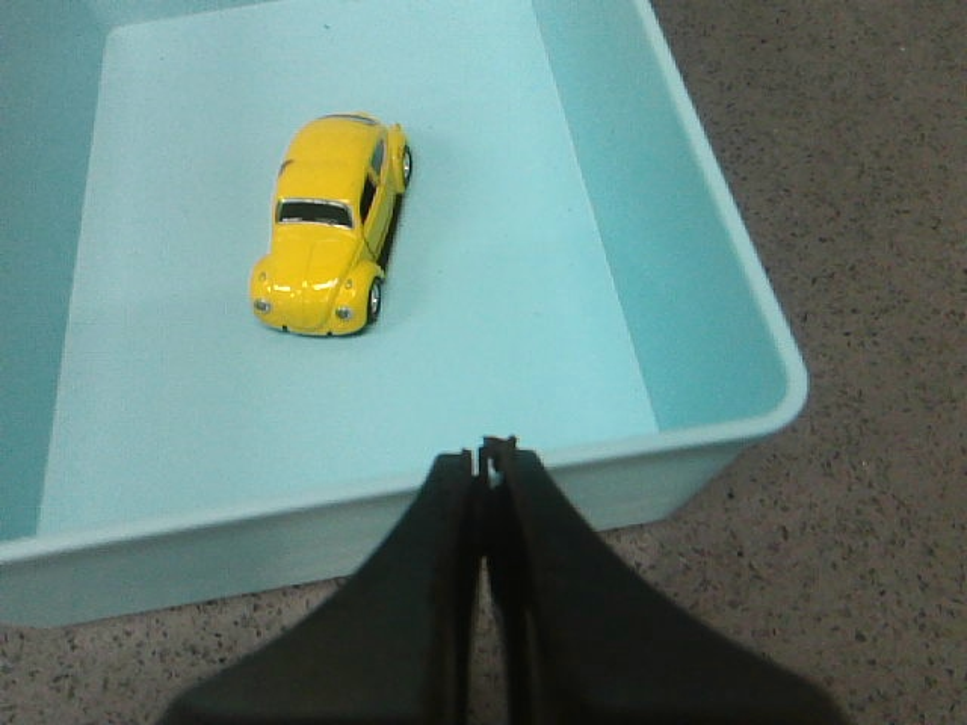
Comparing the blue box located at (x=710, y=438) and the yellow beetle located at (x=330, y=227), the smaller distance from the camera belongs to the blue box.
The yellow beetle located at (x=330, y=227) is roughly 4.6 cm across.
